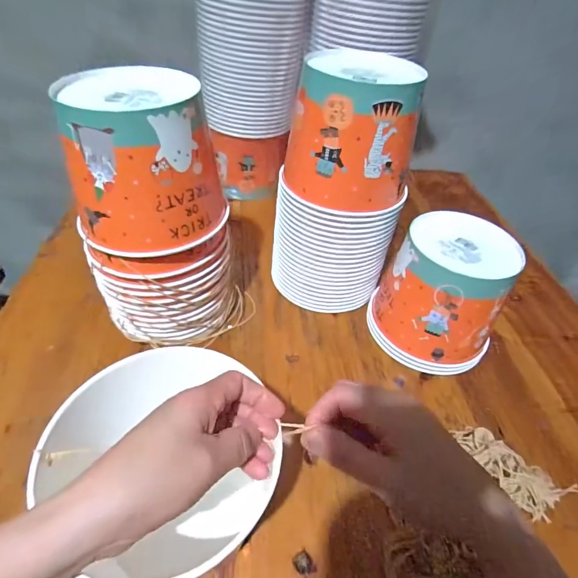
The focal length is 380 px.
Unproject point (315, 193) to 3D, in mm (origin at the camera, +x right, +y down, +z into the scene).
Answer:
(30, -110, 433)

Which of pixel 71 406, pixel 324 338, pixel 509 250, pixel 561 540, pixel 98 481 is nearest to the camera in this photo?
pixel 98 481

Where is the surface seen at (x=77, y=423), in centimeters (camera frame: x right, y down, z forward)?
(-15.7, 9.9, 27.8)

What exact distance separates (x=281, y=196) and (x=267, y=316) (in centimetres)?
16.8

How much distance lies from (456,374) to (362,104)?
0.34 m

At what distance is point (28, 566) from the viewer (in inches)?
6.66

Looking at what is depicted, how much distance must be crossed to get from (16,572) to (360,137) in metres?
0.41

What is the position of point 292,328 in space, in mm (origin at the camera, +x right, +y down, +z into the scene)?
(4, 55, 520)

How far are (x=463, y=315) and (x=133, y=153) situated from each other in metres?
0.38

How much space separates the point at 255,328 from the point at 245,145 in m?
0.36

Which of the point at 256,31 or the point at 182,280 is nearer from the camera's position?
the point at 182,280

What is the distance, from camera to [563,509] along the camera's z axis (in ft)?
1.24

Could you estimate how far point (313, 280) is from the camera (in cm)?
53.9

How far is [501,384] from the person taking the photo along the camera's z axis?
0.49 metres

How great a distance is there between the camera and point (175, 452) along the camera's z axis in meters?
0.20

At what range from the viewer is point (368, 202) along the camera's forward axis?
0.43 m

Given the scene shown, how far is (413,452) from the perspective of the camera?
0.23 meters

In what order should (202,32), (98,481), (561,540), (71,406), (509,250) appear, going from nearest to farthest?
(98,481) < (71,406) < (561,540) < (509,250) < (202,32)

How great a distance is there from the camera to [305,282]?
1.789ft

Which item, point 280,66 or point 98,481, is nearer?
point 98,481

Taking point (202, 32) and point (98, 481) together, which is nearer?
point (98, 481)

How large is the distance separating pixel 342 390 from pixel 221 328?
291mm

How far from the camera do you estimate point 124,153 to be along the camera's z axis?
318mm
